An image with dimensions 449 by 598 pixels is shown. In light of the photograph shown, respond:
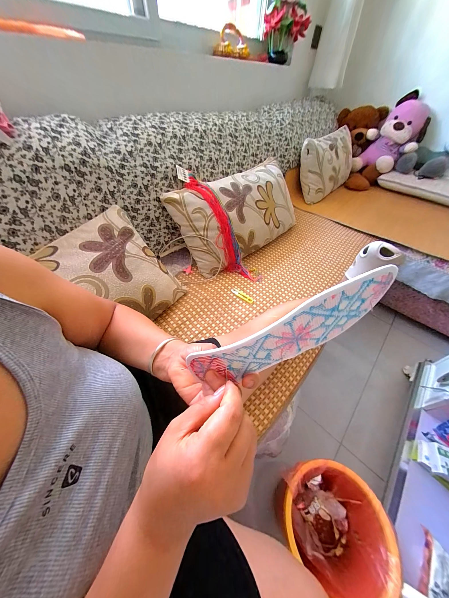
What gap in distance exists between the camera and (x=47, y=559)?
158mm

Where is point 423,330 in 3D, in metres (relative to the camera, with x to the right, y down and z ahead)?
(1.206, 0.190, 1.168)

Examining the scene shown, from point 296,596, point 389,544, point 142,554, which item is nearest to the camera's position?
point 142,554

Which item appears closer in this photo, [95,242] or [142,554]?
[142,554]

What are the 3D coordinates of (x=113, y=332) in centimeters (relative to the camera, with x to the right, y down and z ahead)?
(-19.0, 5.7, 33.0)

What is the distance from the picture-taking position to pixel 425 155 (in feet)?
4.335

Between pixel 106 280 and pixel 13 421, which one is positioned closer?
pixel 13 421

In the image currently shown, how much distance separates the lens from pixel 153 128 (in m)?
0.709

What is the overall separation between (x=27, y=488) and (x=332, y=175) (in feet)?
5.353

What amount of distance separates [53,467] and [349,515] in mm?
801

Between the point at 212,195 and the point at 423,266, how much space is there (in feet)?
3.653

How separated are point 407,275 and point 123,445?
1408 mm

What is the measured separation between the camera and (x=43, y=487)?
16.5cm

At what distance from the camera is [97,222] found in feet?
1.881

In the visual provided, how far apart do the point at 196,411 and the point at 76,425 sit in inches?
5.32

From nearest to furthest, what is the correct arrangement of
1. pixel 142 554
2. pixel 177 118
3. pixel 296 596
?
1. pixel 142 554
2. pixel 296 596
3. pixel 177 118

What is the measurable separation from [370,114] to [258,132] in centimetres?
117.4

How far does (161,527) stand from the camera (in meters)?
0.150

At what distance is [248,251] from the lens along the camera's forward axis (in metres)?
0.835

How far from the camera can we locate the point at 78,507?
0.181 m

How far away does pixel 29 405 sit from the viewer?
172 millimetres

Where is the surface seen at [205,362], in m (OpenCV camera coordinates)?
(-0.022, 0.073, 0.220)
